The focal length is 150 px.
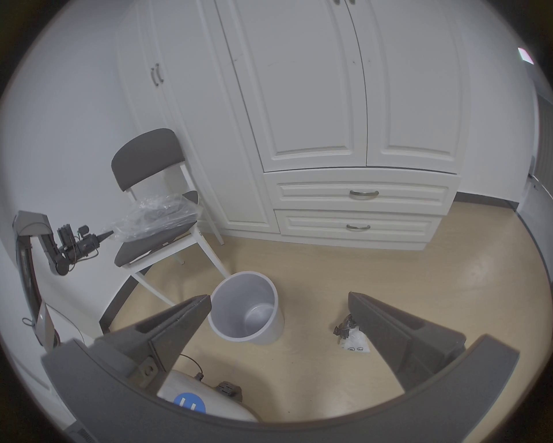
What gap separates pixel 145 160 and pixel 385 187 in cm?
104.3

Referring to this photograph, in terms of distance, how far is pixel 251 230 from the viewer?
0.92 metres

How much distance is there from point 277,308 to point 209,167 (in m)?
0.68

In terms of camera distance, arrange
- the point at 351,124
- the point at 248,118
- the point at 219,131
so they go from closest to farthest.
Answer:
the point at 351,124 < the point at 248,118 < the point at 219,131

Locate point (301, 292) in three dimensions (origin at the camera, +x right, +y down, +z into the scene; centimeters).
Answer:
(11.2, 31.4, 62.9)

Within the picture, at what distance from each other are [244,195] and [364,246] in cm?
67.6

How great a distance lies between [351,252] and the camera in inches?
28.60

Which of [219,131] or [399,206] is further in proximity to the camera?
[219,131]

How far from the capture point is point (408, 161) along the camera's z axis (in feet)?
1.27

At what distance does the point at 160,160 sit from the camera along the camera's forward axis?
0.57m

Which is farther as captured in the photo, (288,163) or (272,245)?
(272,245)

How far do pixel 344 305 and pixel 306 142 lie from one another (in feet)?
2.12

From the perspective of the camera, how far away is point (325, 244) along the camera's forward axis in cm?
79.1

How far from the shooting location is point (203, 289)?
731 mm

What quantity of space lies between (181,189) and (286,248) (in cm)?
76.7

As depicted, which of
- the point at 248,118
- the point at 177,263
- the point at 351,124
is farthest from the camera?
the point at 177,263

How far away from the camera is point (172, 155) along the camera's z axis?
0.59m

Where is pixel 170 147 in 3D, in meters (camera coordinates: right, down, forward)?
(-0.508, -0.353, 0.573)

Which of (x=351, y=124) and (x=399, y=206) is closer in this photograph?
(x=351, y=124)

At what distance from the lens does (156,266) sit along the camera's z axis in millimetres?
948

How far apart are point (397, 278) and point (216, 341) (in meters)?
0.85

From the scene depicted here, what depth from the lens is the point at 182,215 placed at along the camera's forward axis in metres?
0.44

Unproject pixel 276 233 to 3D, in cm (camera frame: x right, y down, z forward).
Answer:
(-0.2, 6.9, 86.1)
